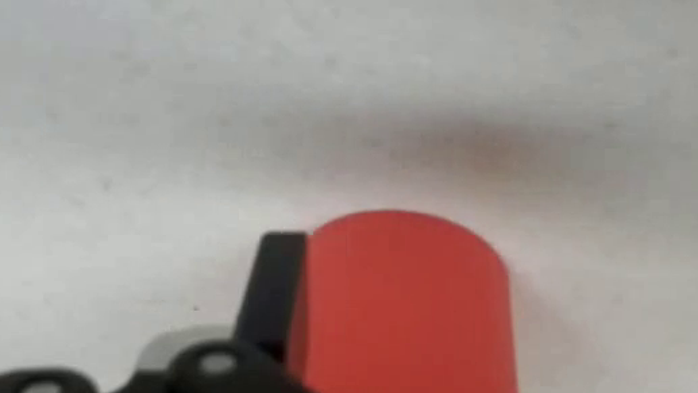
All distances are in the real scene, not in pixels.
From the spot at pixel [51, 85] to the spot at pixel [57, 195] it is 4.2 cm.
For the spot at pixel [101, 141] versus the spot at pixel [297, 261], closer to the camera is the spot at pixel [297, 261].
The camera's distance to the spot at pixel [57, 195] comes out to 27.0 cm.
